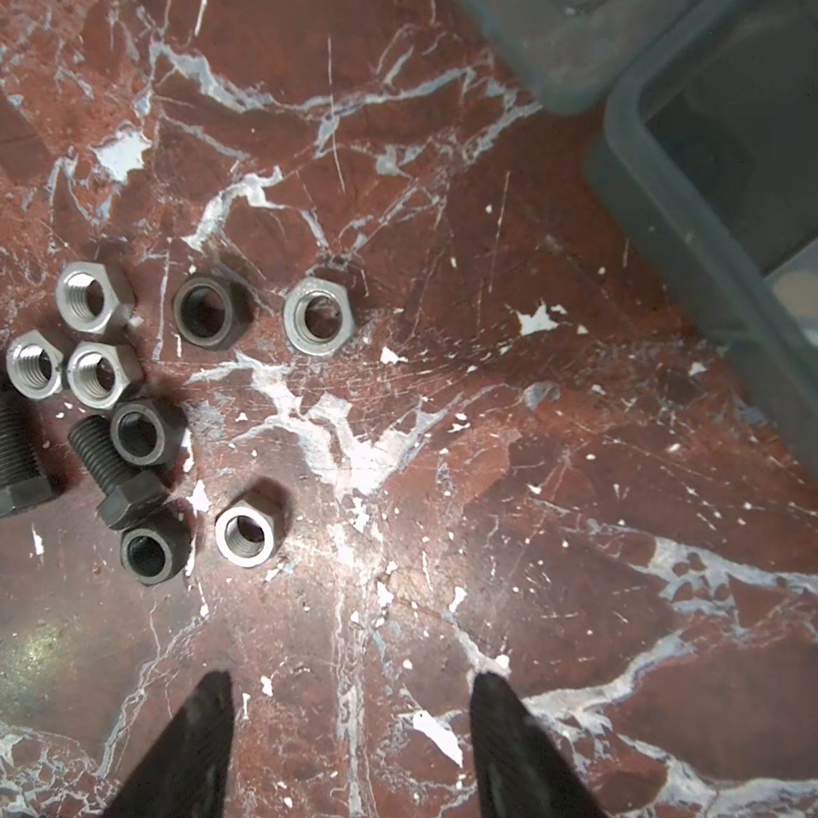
offset from gripper axis to the small shiny silver nut seen at 94,294 ... 9 centimetres to the left, 4 centimetres up.
the small shiny silver nut seen at 94,294 approach depth from the jaw tips ... 13 centimetres.
